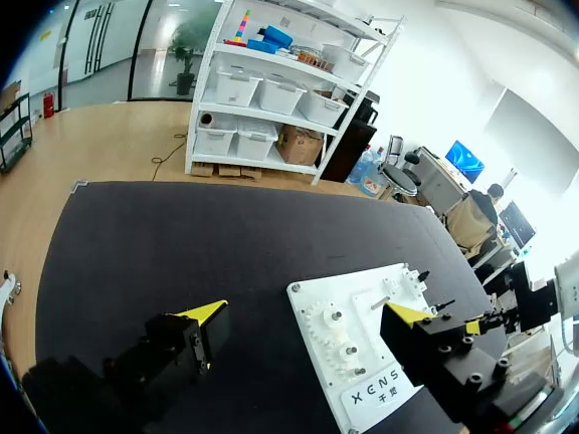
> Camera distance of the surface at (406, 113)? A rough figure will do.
78 inches.
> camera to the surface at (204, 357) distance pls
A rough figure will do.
3 inches.
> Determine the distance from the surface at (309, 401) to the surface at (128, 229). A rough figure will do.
14 inches.
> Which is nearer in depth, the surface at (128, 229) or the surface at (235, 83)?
The surface at (128, 229).
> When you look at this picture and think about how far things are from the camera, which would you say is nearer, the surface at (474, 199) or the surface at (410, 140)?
The surface at (474, 199).
